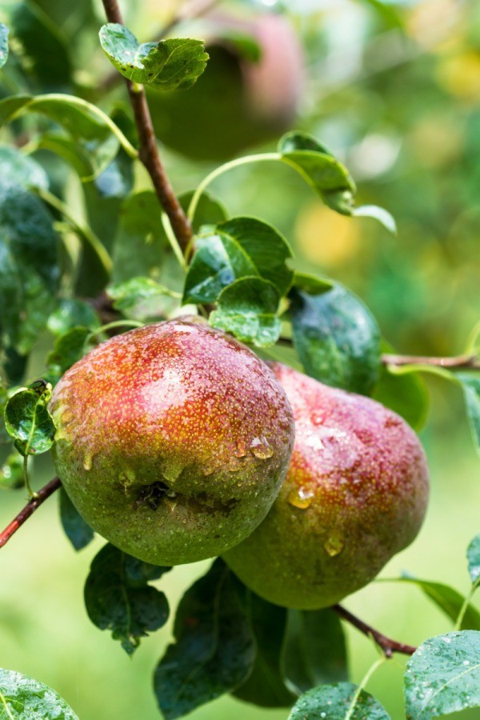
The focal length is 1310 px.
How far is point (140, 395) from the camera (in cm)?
34.9
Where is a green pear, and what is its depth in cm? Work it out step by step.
Pixel: (336, 500)
Opposite edges: (293, 606), (374, 402)
Span in the image = sqrt((374 - 293)^2 + (606 - 402)^2) = 219 px
Actual span: about 6.6 cm
Depth = focal length * actual span / span in the image = 1310 * 6.6 / 219 = 39.5 cm
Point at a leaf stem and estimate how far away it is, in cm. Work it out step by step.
Pixel: (224, 170)
Opposite edges: (188, 207), (278, 153)
Span in the image = sqrt((278 - 188)^2 + (207 - 153)^2) = 105 px
Actual span: about 3.5 cm
Depth = focal length * actual span / span in the image = 1310 * 3.5 / 105 = 43.7 cm
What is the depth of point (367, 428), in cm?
40.7
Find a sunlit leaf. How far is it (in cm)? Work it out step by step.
Pixel: (237, 258)
Opposite edges: (186, 276), (286, 242)
Span in the image = sqrt((286 - 186)^2 + (276 - 242)^2) = 106 px
Actual span: about 3.4 cm
Depth = focal length * actual span / span in the image = 1310 * 3.4 / 106 = 42.0 cm
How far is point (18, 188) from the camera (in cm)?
48.6
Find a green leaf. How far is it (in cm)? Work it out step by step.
Pixel: (267, 657)
Opposite edges: (267, 602), (267, 706)
Span in the image = 706 - 602 = 104 px
Actual span: about 3.8 cm
Depth = focal length * actual span / span in the image = 1310 * 3.8 / 104 = 47.9 cm
